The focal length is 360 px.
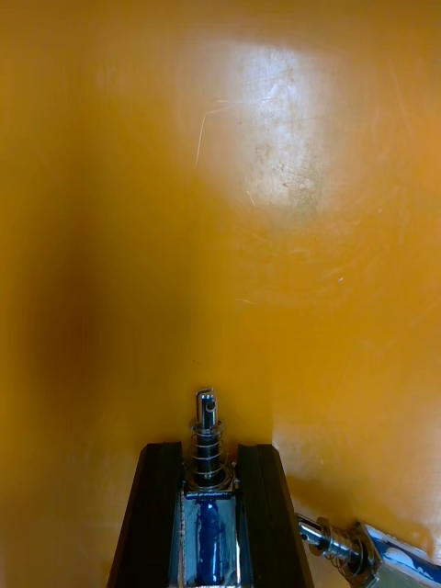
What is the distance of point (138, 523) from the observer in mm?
74

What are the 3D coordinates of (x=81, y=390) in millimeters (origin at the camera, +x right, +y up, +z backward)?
(-34, -27, -93)

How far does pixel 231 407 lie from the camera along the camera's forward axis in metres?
0.10

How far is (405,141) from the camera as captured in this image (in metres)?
0.08

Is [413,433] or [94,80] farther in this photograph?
[413,433]

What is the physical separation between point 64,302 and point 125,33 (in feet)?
0.20

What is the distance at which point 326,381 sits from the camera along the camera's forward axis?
3.81 inches

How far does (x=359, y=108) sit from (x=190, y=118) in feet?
0.13

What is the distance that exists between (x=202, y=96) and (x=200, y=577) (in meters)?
0.12

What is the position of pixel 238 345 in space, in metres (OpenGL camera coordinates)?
(0.007, -0.016, -0.093)

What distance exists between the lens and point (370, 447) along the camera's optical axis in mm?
103

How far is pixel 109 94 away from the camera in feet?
0.25

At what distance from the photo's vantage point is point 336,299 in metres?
0.09

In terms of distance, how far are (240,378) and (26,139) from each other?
0.248 ft

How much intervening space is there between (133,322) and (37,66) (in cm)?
5.9

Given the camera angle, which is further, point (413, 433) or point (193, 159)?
point (413, 433)

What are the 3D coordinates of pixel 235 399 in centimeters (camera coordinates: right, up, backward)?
(0.6, -3.0, -9.6)

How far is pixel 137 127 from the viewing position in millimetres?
79

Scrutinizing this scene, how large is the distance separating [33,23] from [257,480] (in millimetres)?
111

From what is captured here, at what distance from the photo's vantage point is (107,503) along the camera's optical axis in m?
0.10

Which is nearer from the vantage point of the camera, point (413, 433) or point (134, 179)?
point (134, 179)
